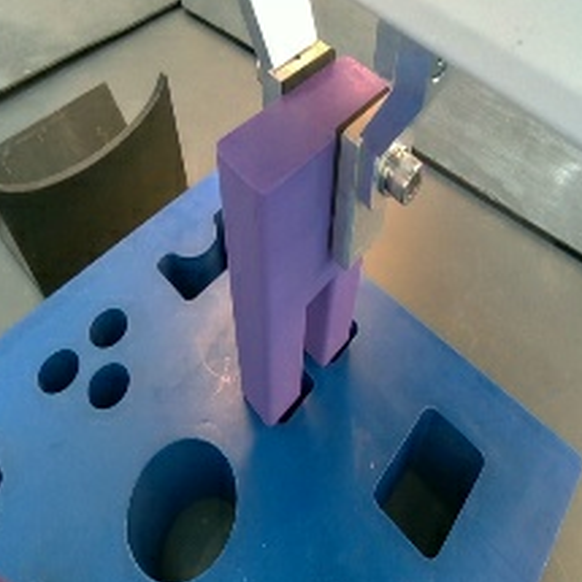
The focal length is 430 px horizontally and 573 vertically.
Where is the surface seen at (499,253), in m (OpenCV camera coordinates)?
(0.149, -0.020, 0.300)

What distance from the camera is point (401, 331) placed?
206mm

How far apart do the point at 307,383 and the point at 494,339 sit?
0.136 metres

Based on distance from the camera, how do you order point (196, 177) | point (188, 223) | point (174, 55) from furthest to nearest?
point (174, 55)
point (196, 177)
point (188, 223)

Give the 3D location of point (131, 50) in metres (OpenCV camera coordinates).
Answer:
(-0.176, -0.199, 0.469)

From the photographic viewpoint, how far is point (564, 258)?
0.971 ft

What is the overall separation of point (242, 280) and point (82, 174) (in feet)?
0.582

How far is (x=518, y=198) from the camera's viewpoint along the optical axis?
1.029 feet

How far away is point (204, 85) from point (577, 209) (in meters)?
0.337

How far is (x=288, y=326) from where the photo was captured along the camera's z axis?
0.154m

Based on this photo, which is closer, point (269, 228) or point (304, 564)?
point (269, 228)

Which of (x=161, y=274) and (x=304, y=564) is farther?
(x=161, y=274)

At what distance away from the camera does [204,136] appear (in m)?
0.382

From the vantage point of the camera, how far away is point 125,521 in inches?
6.41

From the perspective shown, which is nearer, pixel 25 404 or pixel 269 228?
pixel 269 228

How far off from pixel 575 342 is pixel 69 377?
0.293 meters

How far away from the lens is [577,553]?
0.198 m

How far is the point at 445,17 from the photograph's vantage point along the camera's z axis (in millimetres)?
65

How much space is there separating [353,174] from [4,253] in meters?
0.297

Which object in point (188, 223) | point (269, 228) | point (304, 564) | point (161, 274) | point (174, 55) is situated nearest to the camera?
point (269, 228)

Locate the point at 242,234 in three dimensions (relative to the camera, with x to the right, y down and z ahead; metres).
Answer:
(-0.015, -0.013, 0.128)

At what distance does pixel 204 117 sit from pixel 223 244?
17.7 cm

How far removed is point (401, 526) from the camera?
8.08 inches
